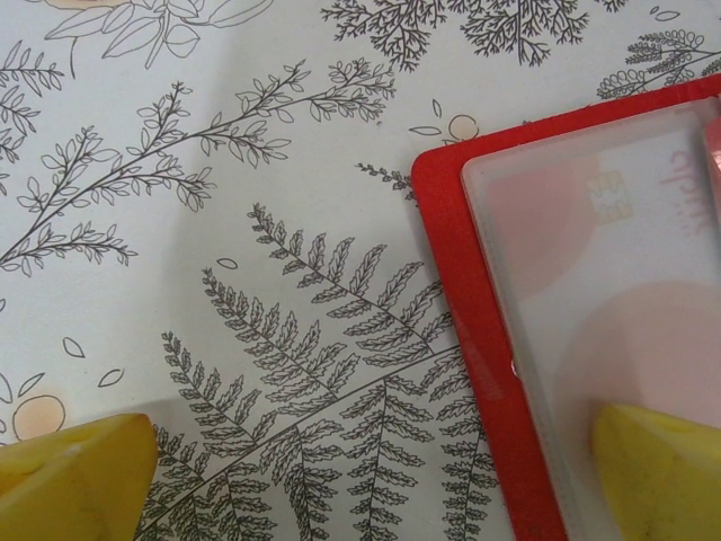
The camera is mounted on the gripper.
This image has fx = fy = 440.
How far apart are the point at x=375, y=210 and the point at x=144, y=195 in real space, point to point?
1. 95 mm 2. 37 mm 3. 23 mm 4. 59 mm
Answer: 4.
More than 70 mm between the camera and the point at x=265, y=304?
1. Yes 2. No
Answer: 1.
Has the point at x=144, y=195 got more than 50 mm of space between it and the camera?
1. No 2. Yes
Answer: 2.
